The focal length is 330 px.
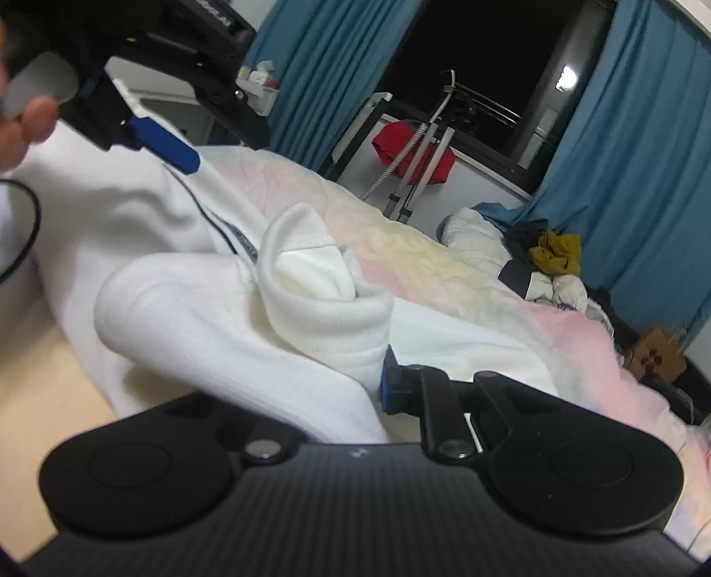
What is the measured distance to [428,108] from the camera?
5.657 feet

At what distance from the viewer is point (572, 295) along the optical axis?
3.410ft

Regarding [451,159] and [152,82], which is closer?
[152,82]

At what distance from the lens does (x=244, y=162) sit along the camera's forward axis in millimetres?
569

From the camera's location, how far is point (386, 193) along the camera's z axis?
1.697m

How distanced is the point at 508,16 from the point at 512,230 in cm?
138.3

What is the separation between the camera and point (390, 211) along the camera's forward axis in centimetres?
166.3

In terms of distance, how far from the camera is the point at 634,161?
1177 mm

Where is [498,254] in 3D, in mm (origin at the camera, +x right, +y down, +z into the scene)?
(526, -91, 1199)

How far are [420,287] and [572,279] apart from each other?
898 millimetres

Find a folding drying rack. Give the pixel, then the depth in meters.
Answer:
(427,147), 1.487 meters

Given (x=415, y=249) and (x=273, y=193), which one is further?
(x=415, y=249)

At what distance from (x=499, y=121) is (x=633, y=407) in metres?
1.680

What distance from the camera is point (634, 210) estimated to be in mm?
1258

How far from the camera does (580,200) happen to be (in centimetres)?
133.3

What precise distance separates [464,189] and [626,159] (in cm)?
93.3

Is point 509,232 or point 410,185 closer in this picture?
point 509,232

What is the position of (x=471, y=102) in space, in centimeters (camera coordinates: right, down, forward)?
(43.6, -70.3, 114.0)
